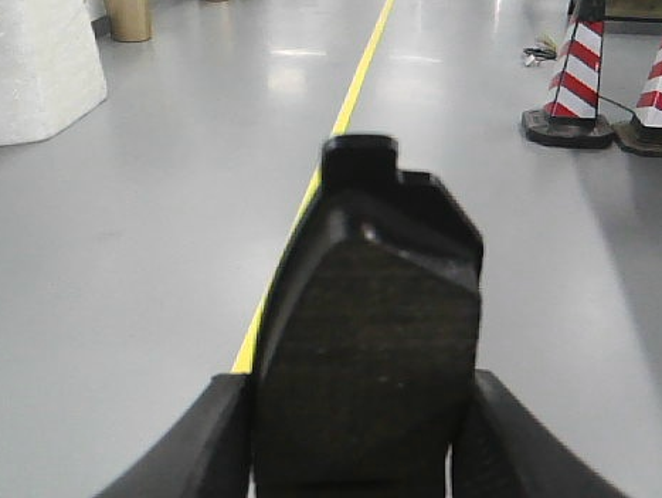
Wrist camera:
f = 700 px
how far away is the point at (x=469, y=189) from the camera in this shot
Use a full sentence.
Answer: The point at (x=469, y=189) is at a depth of 2.59 m.
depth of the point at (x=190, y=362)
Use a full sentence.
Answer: The range from the camera to the point at (x=190, y=362) is 1.71 m.
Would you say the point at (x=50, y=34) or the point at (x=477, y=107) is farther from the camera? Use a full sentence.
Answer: Depth comparison of the point at (x=50, y=34) and the point at (x=477, y=107): the farther is the point at (x=477, y=107).
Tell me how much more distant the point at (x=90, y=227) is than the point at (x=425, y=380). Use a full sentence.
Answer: The depth of the point at (x=90, y=227) exceeds that of the point at (x=425, y=380) by 2.19 m.
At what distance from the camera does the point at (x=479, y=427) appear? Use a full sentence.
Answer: The distance from the camera to the point at (x=479, y=427) is 0.10 m.
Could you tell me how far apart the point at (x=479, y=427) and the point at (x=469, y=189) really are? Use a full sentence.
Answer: In the real scene, the point at (x=479, y=427) and the point at (x=469, y=189) are separated by 2.55 m, point to point.
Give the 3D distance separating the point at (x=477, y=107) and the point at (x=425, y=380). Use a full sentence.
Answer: Measured in 3D, the distance from the point at (x=477, y=107) to the point at (x=425, y=380) is 3.42 m.
